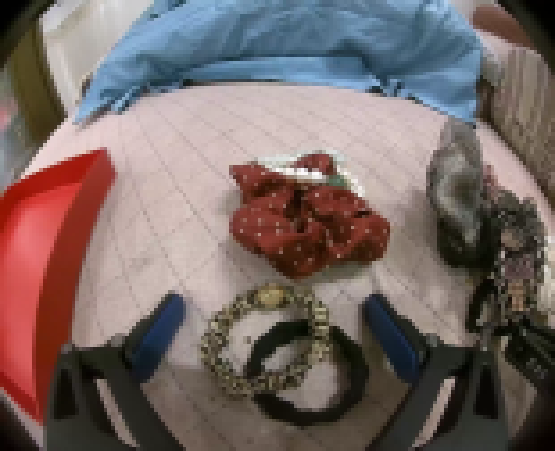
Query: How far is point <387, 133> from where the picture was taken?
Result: 20.0 centimeters
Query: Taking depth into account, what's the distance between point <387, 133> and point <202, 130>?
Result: 20.7 centimeters
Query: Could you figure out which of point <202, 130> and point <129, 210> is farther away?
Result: Point <202, 130>
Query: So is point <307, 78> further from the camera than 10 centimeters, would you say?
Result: Yes
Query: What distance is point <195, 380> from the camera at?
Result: 7.9 centimeters
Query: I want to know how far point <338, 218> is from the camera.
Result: 9.6 centimeters
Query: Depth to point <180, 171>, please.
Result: 16.5 centimeters
